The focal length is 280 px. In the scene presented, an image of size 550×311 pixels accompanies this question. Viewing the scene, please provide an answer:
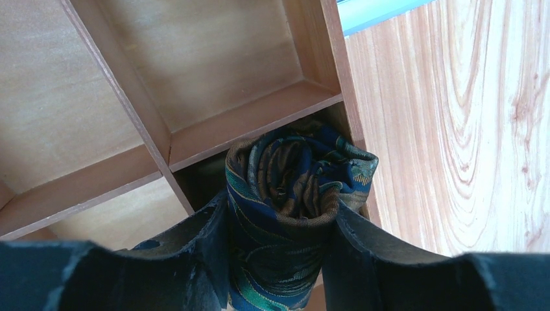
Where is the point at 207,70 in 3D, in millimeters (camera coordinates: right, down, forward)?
(-38, -46, 147)

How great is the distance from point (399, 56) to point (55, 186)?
0.209 metres

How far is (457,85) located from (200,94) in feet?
0.597

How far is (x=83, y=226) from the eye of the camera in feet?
0.521

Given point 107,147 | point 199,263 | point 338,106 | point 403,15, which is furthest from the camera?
point 403,15

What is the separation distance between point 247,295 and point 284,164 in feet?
0.187

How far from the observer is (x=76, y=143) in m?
0.142

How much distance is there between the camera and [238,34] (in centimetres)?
14.5

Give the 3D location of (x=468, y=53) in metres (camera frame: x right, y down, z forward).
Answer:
(0.133, -0.074, 0.196)

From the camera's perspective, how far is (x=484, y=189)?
0.848 feet

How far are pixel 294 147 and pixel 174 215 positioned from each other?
0.095 m

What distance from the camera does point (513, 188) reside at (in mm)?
271

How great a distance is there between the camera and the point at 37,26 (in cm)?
12.0

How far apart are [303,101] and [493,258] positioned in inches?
4.11

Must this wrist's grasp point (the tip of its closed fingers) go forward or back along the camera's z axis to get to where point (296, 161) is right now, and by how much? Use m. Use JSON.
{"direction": "back", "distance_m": 0.024}

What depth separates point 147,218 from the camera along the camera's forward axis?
6.64 inches

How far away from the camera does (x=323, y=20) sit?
0.108 meters

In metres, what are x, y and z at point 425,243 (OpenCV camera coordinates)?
(0.137, 0.081, 0.263)

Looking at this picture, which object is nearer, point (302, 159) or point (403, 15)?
point (302, 159)

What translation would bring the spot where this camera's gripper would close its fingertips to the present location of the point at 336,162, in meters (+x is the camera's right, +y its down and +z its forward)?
(0.026, -0.016, -0.026)

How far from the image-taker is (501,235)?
0.972 feet

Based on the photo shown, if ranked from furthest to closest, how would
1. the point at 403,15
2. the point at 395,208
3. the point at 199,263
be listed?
the point at 395,208 > the point at 403,15 > the point at 199,263

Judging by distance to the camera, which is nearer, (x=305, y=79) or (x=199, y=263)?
(x=199, y=263)

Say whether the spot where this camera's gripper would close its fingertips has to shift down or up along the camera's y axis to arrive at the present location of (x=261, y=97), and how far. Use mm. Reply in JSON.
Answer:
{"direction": "up", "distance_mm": 51}

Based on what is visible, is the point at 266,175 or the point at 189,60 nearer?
the point at 266,175

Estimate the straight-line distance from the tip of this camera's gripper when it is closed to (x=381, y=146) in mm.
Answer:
97

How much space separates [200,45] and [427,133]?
173 millimetres
